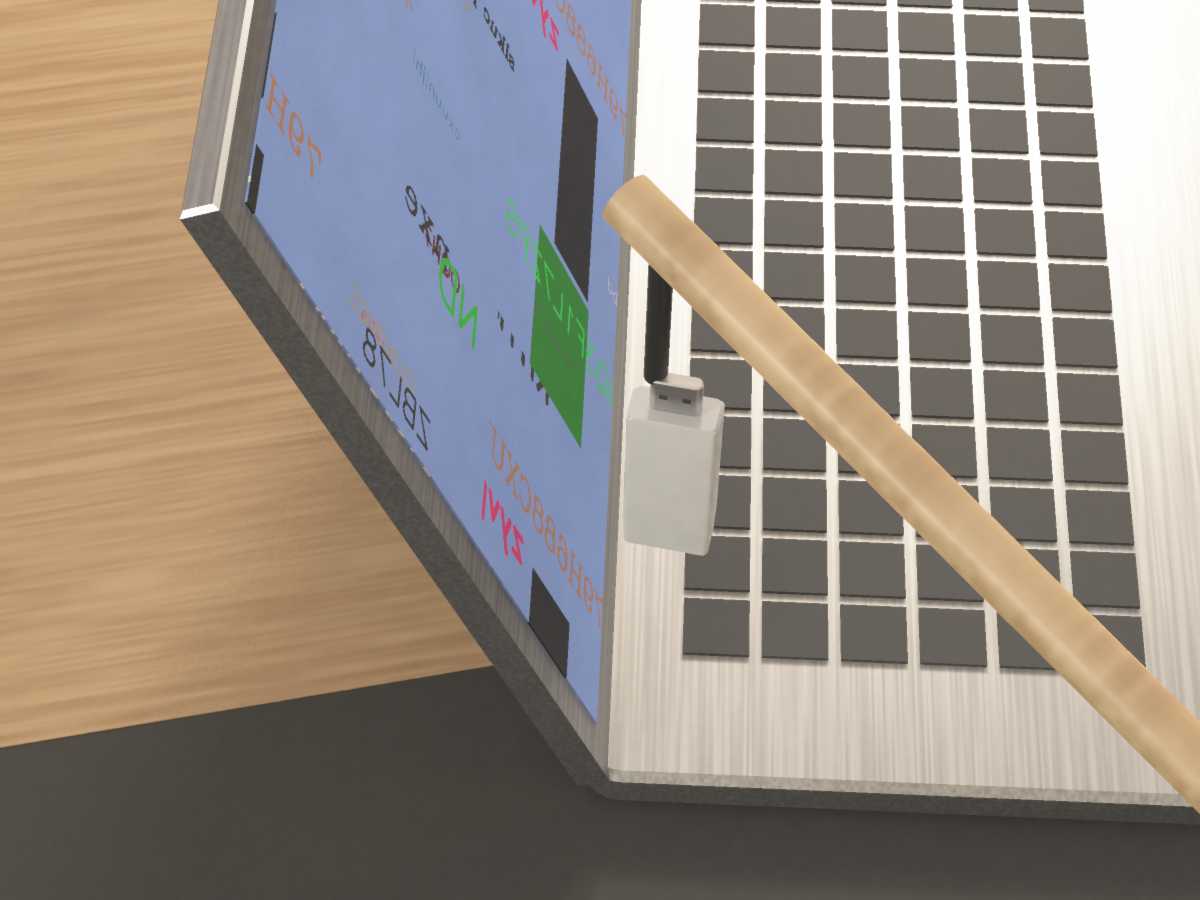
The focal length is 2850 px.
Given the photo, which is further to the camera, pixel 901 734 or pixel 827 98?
pixel 827 98

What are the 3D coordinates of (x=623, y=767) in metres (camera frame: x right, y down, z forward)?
(0.005, 0.074, 0.665)

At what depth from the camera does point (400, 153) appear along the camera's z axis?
1.995 ft

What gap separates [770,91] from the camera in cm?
80.0

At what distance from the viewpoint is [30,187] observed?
79.1 centimetres

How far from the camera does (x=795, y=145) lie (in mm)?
789

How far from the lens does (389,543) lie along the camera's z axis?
718 millimetres

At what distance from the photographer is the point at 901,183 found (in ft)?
2.562

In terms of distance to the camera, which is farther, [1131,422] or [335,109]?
[1131,422]

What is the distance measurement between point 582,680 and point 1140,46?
280mm

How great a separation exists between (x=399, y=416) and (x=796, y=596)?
0.500 feet

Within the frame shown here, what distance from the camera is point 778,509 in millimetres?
710

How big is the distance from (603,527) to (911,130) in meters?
0.169

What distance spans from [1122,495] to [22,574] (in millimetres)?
275

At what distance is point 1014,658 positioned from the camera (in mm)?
684

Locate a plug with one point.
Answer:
[672, 465]

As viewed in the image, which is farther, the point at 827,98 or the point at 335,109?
the point at 827,98

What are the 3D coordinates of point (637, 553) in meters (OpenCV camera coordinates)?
(0.009, 0.025, 0.703)
